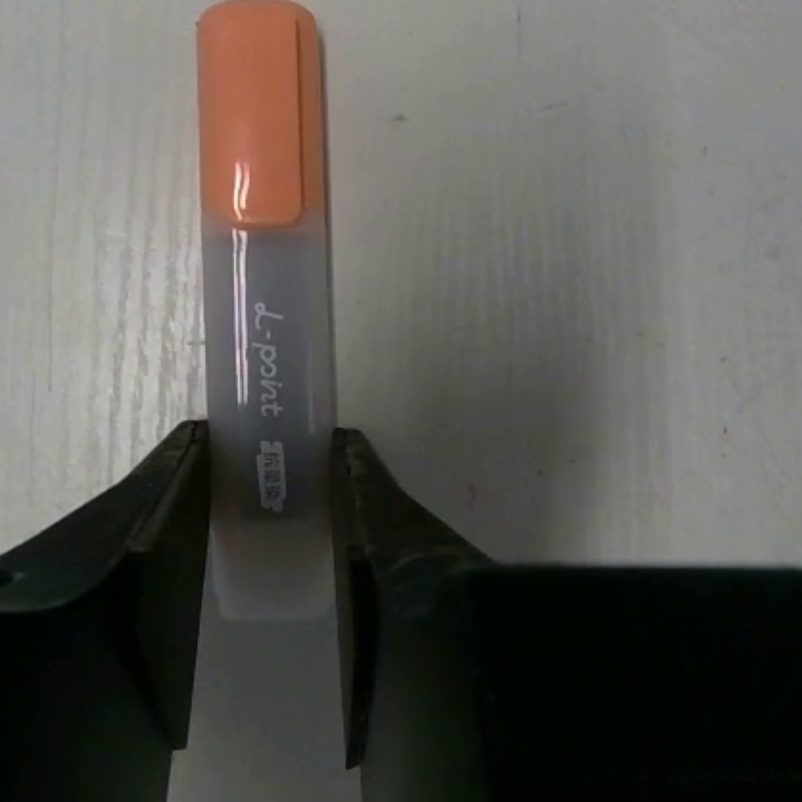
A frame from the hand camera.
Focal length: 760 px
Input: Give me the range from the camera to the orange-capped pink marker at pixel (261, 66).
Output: 13.8 cm
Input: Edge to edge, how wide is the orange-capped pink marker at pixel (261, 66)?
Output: 2.3 cm
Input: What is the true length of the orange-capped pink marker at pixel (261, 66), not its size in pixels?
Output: 11.6 cm
